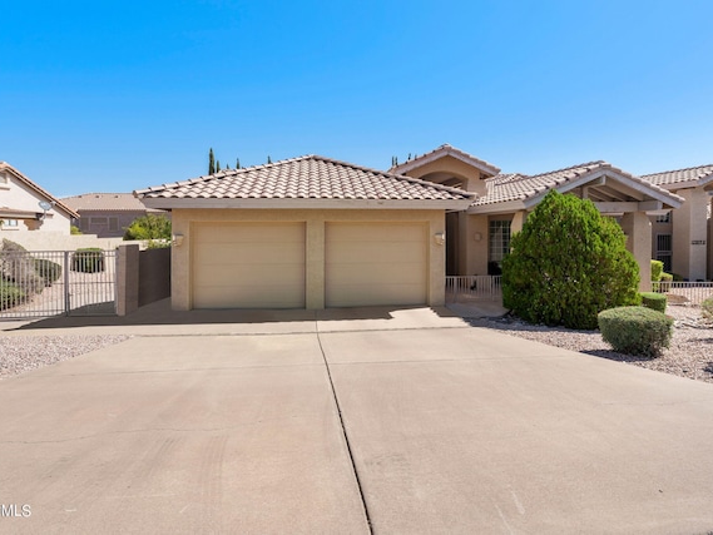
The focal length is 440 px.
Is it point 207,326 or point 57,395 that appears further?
point 207,326

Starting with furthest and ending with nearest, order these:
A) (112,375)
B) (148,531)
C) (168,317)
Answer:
(168,317) > (112,375) > (148,531)

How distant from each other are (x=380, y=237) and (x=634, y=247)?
342 inches

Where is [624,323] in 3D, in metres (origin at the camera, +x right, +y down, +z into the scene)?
(4.39, 0.92, 7.40)

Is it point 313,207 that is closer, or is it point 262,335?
point 262,335

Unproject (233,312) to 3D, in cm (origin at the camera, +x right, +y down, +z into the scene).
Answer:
(-329, 121, 1173)

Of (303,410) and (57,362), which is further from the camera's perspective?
(57,362)

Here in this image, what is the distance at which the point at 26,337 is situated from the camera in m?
8.96

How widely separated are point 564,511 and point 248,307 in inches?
401

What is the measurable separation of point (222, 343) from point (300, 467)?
5211 mm

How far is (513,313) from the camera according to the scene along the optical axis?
1150cm

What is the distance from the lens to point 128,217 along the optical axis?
47294 millimetres

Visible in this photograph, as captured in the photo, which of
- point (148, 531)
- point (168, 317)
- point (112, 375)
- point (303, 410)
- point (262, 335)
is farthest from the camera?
point (168, 317)

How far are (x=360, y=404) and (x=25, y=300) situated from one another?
508 inches

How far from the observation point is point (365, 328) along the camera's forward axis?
32.5ft

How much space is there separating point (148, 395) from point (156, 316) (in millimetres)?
6293

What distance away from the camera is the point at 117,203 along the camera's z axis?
4888cm

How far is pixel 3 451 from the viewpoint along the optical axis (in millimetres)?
3911

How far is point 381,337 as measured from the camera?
9045 mm

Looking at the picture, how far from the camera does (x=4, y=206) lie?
2752 centimetres

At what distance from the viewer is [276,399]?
532 centimetres

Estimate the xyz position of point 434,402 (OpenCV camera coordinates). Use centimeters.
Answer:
(91, 159, 524)

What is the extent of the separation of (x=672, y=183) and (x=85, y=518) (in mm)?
28378
